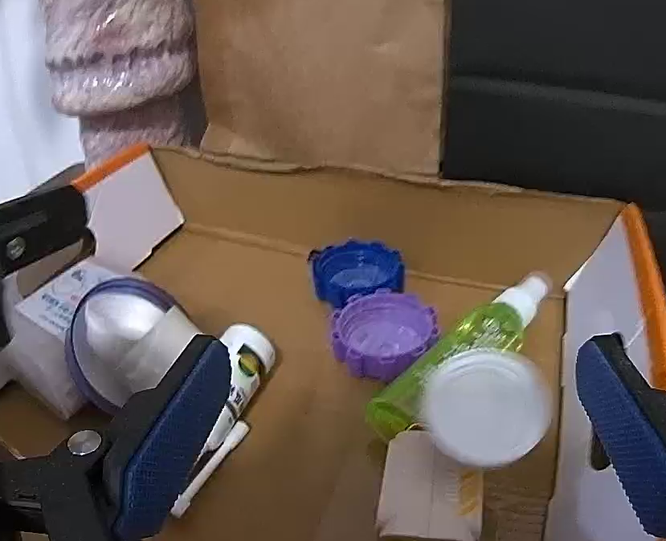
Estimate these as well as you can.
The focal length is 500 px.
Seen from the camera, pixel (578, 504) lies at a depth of 148 mm.
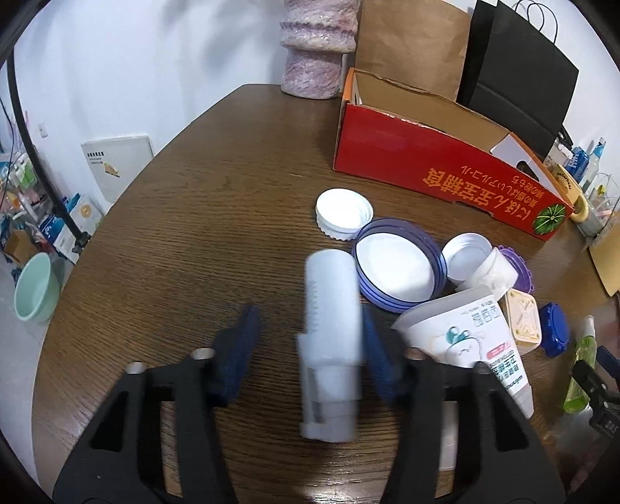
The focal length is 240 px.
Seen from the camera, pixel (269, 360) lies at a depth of 113 mm.
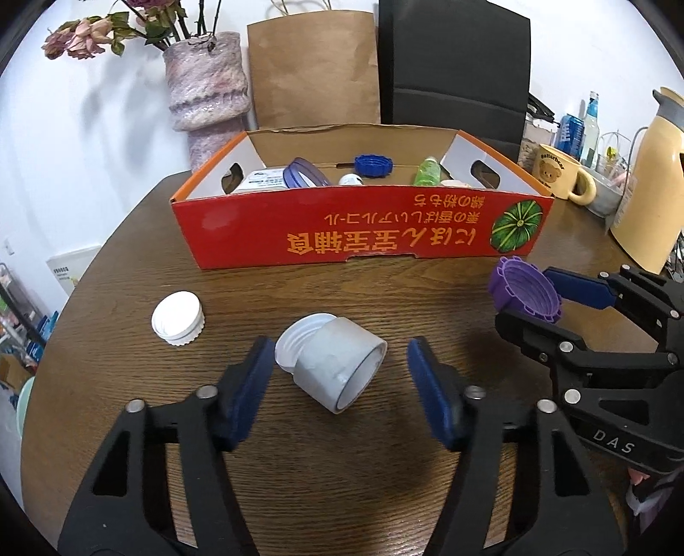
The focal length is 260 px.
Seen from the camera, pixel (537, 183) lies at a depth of 192 mm.
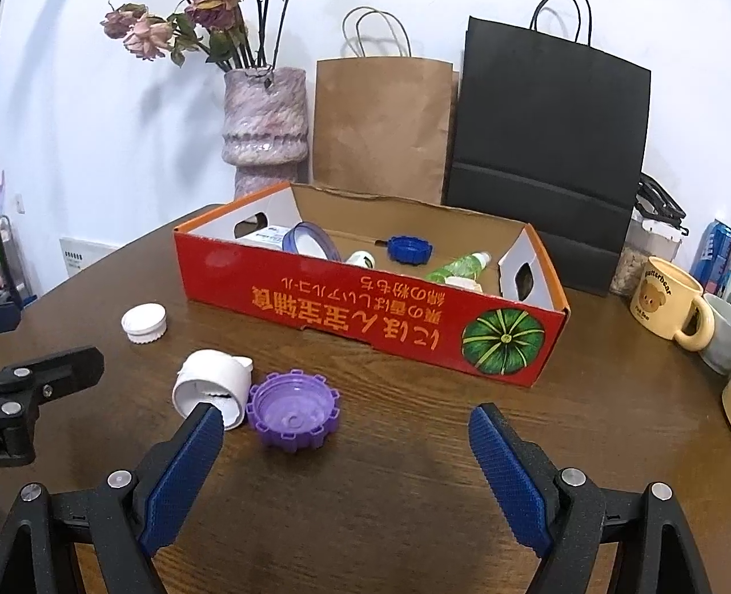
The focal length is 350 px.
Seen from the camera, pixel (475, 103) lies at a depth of 360 mm.
